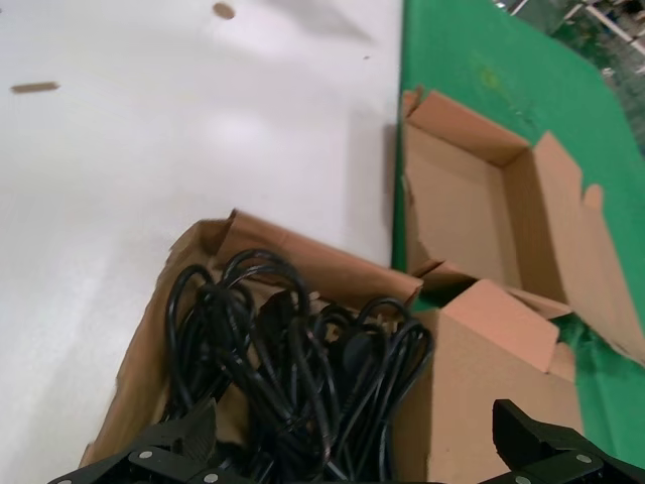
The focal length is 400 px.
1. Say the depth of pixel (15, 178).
~30.1 centimetres.
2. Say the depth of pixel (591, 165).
~71.6 centimetres.
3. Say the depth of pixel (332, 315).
~34.4 centimetres.
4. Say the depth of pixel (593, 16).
~395.5 centimetres.
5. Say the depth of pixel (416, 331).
~33.6 centimetres.
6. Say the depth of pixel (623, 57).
~390.2 centimetres.
